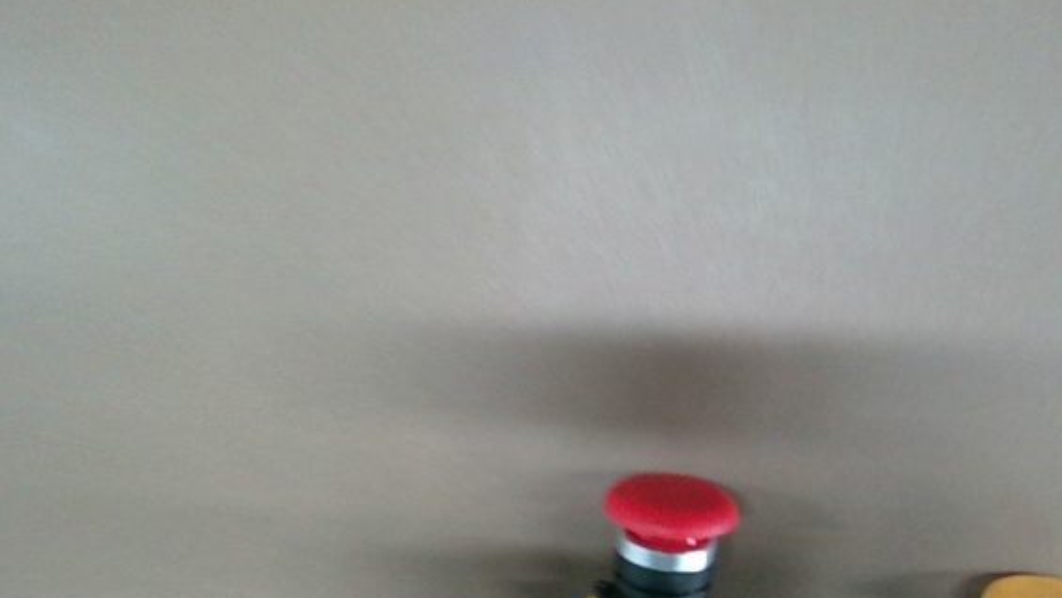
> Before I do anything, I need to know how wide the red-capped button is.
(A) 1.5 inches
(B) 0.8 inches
A
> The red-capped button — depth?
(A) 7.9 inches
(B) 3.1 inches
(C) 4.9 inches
A
